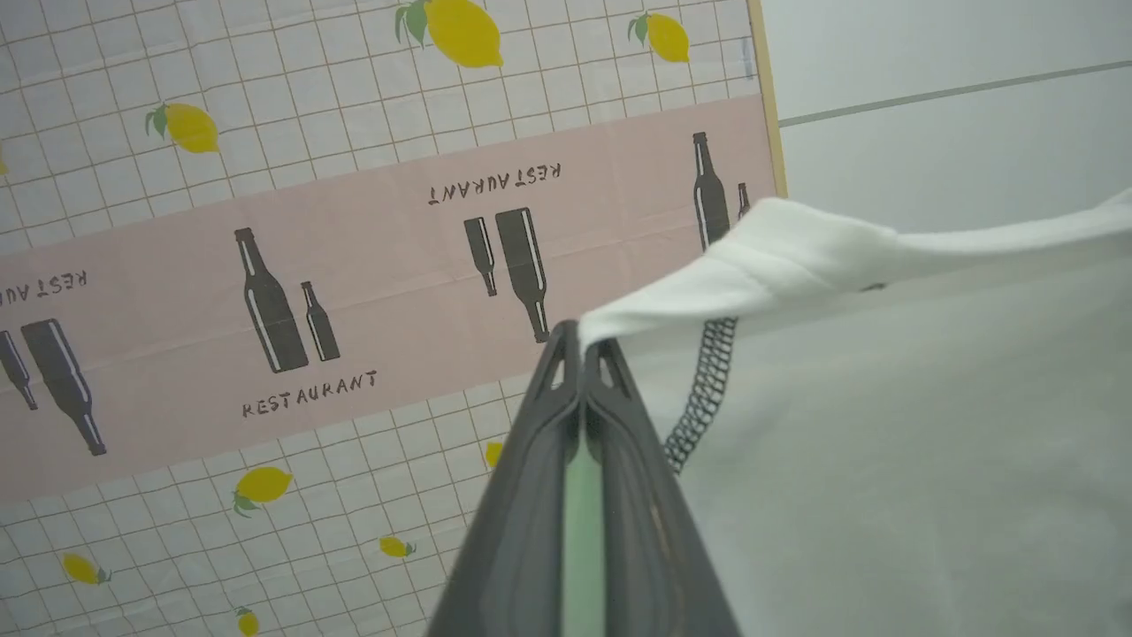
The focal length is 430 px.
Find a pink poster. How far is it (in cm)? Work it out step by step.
Location: (348, 295)
Edges: (349, 175), (406, 403)
Apparent span = sqrt((406 - 349)**2 + (403 - 175)**2) = 235 px
Real span ~ 25.5 cm
Depth = focal length * real span / apparent span = 430 * 25.5 / 235 = 46.7 cm
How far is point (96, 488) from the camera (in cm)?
45.9
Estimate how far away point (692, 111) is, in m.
0.480
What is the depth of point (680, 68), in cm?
47.0
